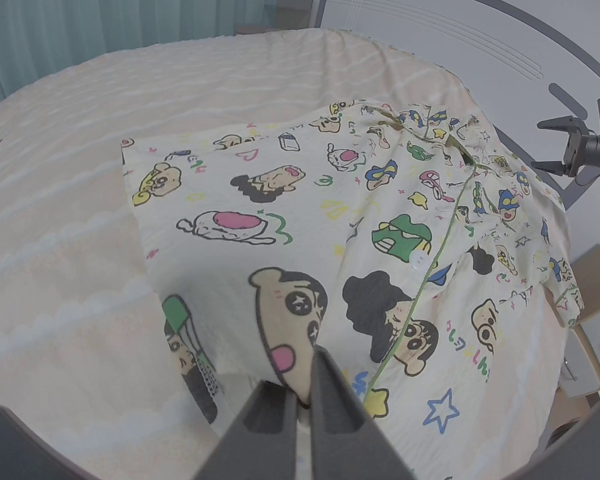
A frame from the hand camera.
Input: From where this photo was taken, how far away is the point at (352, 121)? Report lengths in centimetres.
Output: 25.8 centimetres
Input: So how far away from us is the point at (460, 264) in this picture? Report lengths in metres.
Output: 0.166 metres
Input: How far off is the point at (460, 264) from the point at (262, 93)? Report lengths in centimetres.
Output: 37.7 centimetres
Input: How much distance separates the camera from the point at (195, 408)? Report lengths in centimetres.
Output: 9.1 centimetres
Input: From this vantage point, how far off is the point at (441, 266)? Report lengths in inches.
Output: 6.2 inches
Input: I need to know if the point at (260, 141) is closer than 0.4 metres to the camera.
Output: Yes
